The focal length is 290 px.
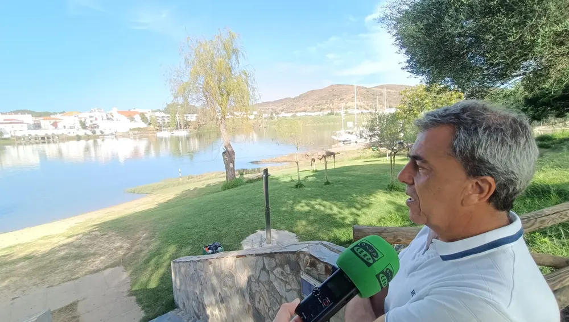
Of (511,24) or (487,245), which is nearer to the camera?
(487,245)

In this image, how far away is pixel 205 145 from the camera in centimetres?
1605

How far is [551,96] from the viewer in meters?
4.73

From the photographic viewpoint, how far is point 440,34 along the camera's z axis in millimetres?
4309

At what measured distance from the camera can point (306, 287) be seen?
2002 mm

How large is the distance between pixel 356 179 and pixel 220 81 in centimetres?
685

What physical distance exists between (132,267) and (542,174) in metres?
8.11

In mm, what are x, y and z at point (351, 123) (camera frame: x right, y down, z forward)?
(12410, -6912, 53406)

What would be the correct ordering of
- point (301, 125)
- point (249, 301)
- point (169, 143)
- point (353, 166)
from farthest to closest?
point (169, 143)
point (301, 125)
point (353, 166)
point (249, 301)

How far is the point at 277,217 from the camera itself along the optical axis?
678cm

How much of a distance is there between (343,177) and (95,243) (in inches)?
307

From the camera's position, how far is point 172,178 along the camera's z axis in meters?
23.3

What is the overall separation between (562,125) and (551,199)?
11111 mm

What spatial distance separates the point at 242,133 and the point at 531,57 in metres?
10.9

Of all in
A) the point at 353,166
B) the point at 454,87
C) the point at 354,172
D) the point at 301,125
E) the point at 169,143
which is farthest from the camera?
the point at 169,143

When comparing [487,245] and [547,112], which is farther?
[547,112]

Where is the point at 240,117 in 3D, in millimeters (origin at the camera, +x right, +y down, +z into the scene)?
(-1948, -1936, 12820)

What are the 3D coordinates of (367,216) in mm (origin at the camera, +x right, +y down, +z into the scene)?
(1663, 1120, 5828)

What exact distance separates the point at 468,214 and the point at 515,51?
4237mm

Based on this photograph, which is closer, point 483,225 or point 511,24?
point 483,225

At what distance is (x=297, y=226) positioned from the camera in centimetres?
602

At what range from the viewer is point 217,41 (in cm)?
1218

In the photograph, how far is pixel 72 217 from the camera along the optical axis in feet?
47.5
